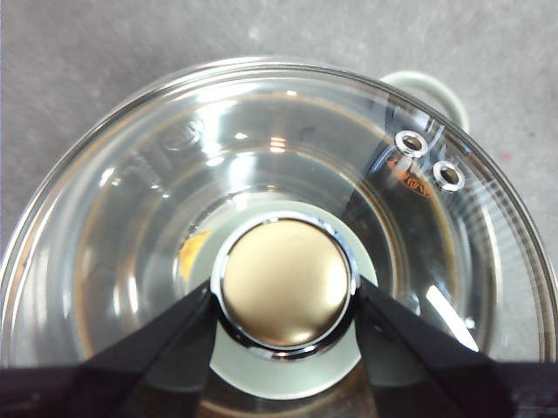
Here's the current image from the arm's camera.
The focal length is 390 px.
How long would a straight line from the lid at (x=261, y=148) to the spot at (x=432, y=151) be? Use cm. 7.5 cm.
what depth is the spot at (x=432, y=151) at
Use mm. 173 mm.
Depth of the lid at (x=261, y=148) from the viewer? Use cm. 18.2 cm.
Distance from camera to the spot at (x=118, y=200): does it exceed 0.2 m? No.
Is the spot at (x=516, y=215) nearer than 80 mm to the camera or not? No.
